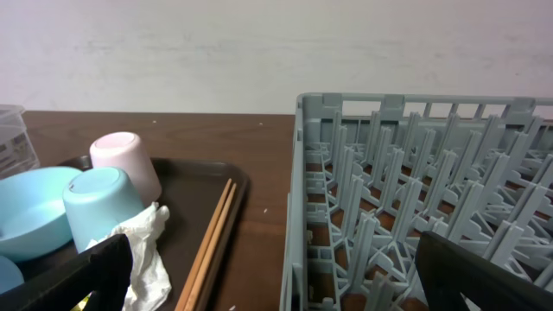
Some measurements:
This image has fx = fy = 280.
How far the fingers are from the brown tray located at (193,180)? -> 332 millimeters.
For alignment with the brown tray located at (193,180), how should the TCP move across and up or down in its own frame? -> 119 millimeters left, then 131 millimeters down.
